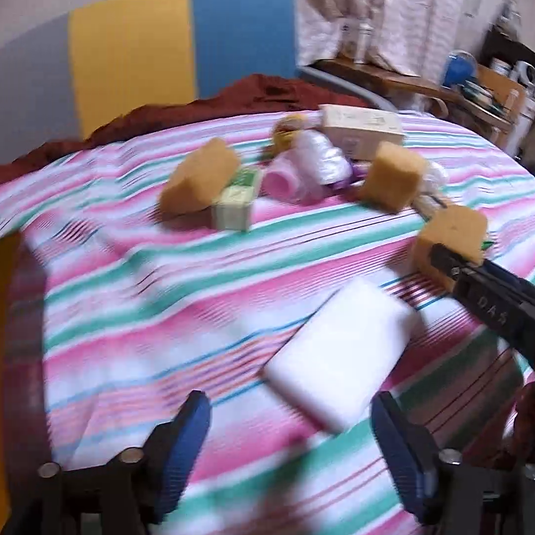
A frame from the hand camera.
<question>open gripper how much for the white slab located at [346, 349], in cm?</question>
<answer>I'd put it at 6.2 cm.</answer>
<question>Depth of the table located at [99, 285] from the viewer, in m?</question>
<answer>Roughly 0.208 m from the viewpoint.</answer>
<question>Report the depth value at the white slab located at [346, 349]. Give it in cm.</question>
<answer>18.2 cm from the camera.</answer>
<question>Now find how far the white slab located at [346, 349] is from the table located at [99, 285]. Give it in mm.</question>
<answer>Around 193 mm.</answer>
